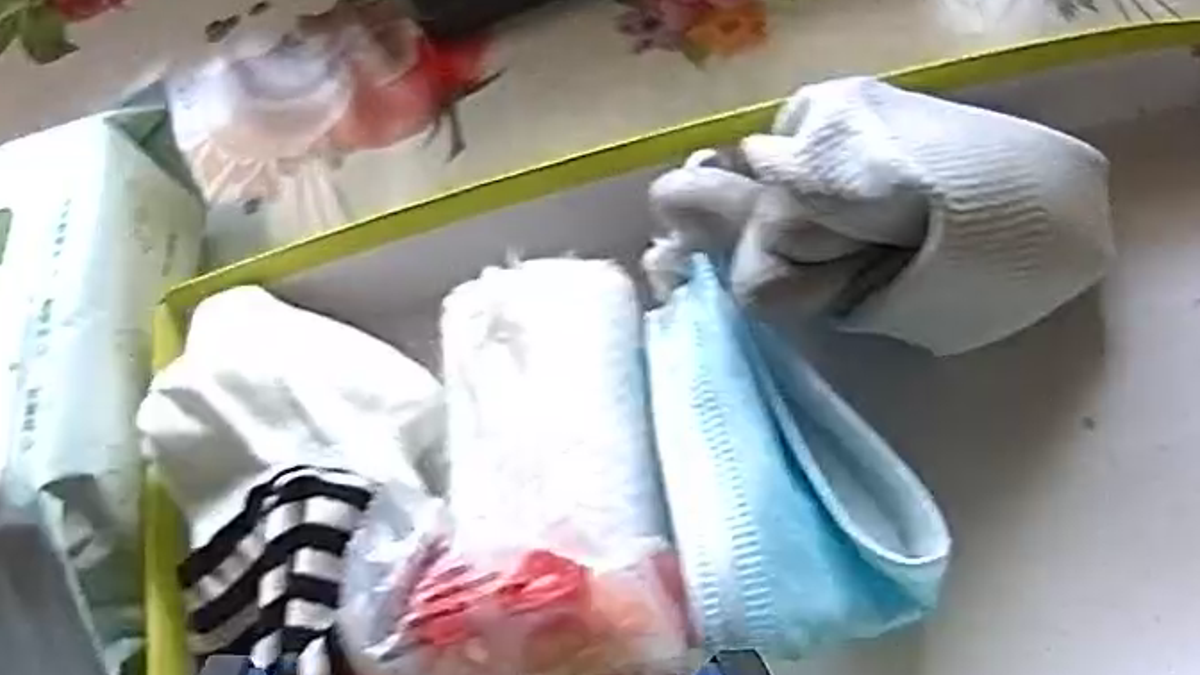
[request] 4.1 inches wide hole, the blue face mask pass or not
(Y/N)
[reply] Y.
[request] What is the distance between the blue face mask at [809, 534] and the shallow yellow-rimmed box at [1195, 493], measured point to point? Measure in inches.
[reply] 3.7 inches.
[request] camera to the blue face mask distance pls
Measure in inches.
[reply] 7.9 inches.
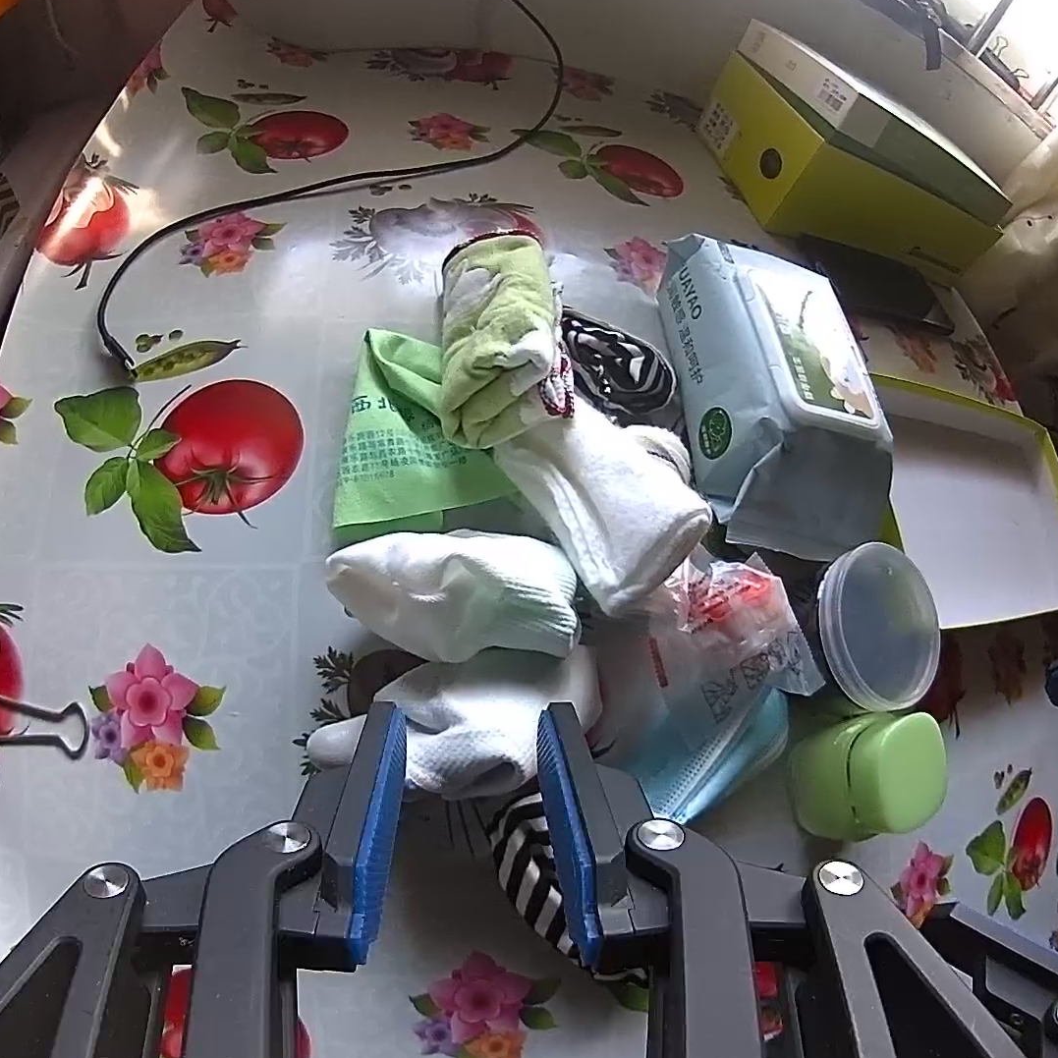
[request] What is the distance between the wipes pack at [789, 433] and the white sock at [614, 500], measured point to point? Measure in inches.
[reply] 3.7 inches.
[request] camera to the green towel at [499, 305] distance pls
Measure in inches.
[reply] 8.7 inches.
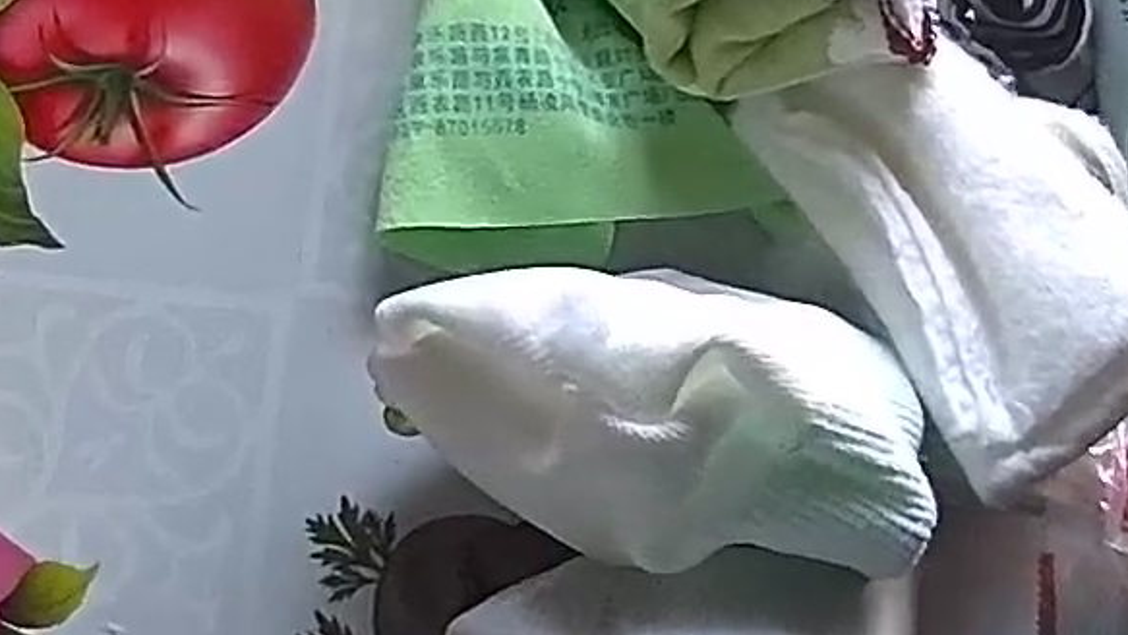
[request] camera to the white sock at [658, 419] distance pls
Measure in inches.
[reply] 6.1 inches.
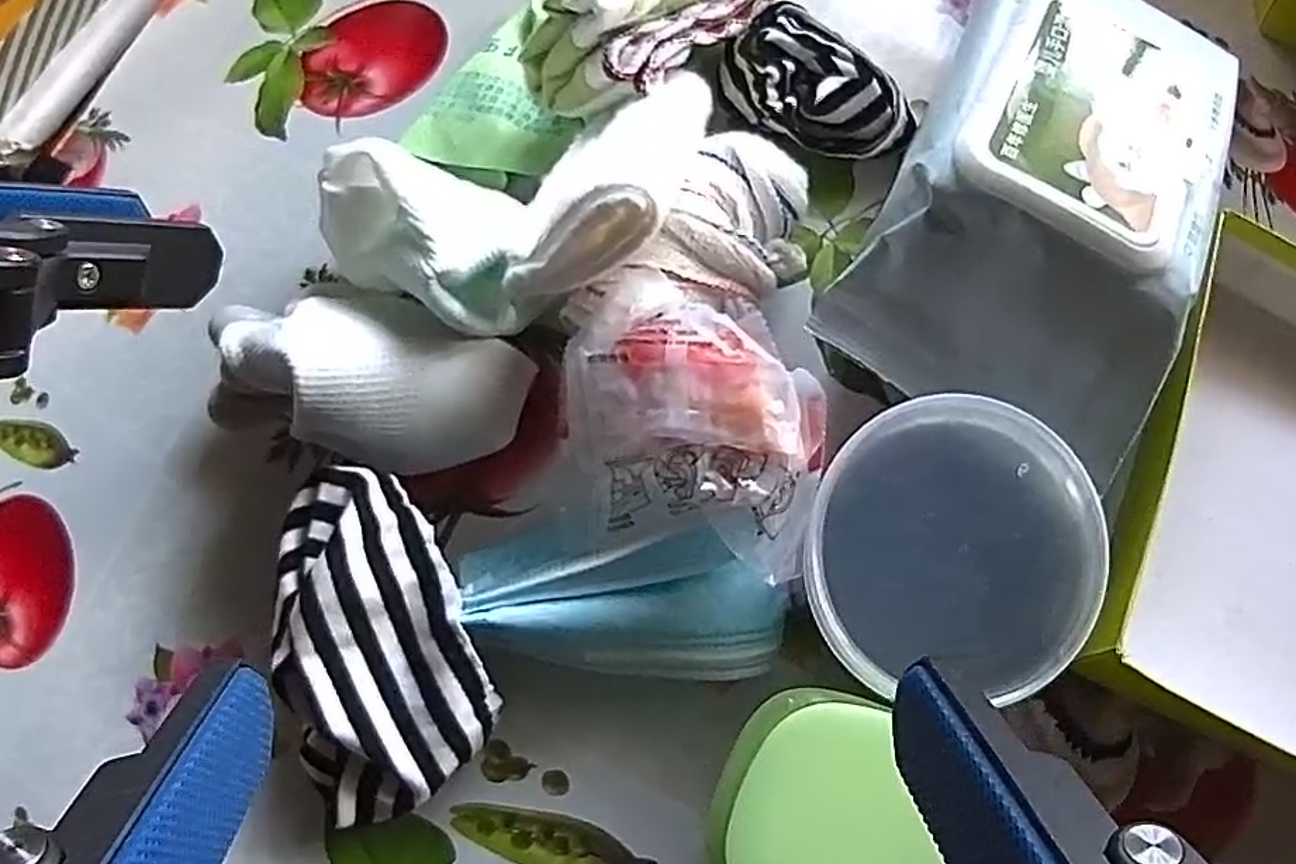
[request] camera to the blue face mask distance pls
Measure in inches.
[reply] 8.4 inches.
